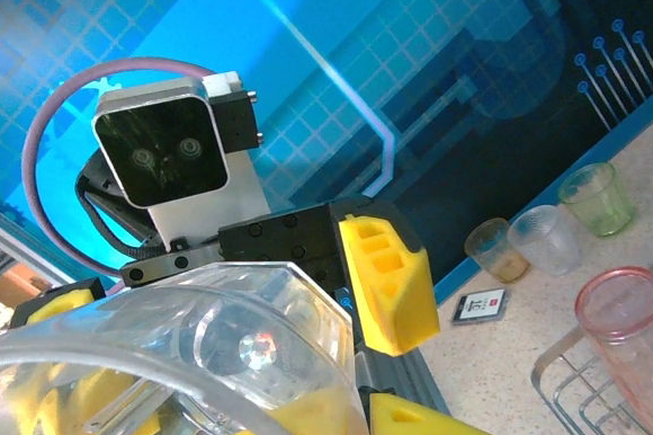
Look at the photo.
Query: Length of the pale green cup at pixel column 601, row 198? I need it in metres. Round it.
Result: Around 0.10 metres.
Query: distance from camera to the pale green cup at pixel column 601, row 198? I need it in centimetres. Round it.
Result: Around 54 centimetres.
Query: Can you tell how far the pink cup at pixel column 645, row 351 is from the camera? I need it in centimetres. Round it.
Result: Around 29 centimetres.
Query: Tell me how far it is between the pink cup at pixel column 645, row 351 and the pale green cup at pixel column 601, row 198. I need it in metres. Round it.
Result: Around 0.30 metres.
